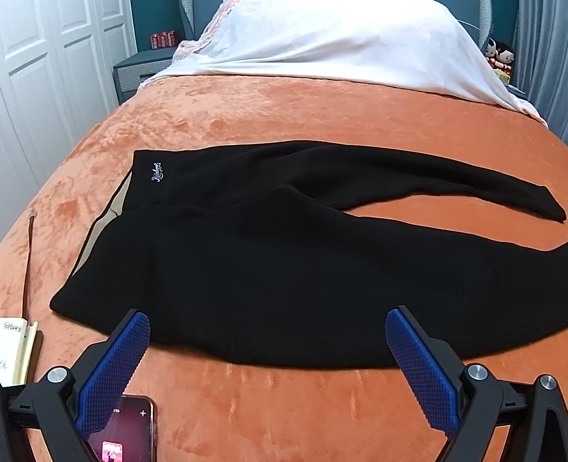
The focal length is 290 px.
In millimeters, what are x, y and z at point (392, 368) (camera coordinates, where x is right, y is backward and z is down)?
(103, -240, 129)

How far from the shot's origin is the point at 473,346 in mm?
244

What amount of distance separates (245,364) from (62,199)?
426 millimetres

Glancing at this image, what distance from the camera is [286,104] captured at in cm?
70.4

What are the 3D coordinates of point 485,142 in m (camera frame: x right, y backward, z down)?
(0.557, -0.636, -0.239)

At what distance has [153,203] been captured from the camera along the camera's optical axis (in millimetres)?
392

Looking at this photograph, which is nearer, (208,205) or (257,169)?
(208,205)

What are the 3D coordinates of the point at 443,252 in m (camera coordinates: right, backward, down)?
(0.206, -0.336, 0.027)

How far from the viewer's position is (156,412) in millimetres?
200

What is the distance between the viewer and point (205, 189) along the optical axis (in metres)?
0.413

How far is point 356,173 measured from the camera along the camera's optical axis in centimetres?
44.2

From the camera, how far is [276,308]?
28.3 centimetres

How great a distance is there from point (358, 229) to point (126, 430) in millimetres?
329

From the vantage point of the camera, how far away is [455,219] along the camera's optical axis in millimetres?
394

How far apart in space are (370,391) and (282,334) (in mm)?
99

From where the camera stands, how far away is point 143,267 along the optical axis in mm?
307

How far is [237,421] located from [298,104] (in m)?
0.701

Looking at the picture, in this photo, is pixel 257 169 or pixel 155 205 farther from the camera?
pixel 257 169

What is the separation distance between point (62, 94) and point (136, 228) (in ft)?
4.083

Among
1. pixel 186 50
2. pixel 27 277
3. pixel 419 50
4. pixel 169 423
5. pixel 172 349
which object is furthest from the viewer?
pixel 186 50

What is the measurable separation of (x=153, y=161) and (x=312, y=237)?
324 millimetres

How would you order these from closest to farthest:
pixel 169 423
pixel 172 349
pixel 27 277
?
pixel 169 423 < pixel 172 349 < pixel 27 277

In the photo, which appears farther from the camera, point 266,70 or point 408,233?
point 266,70
